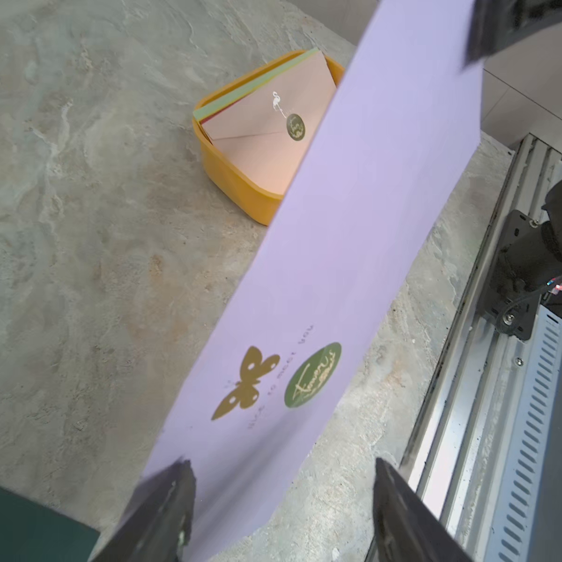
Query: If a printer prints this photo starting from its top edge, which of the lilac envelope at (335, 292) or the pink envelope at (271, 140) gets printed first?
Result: The pink envelope
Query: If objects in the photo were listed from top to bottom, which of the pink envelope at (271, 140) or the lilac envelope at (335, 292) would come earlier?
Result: The pink envelope
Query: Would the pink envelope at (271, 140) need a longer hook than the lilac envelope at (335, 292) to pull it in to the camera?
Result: Yes
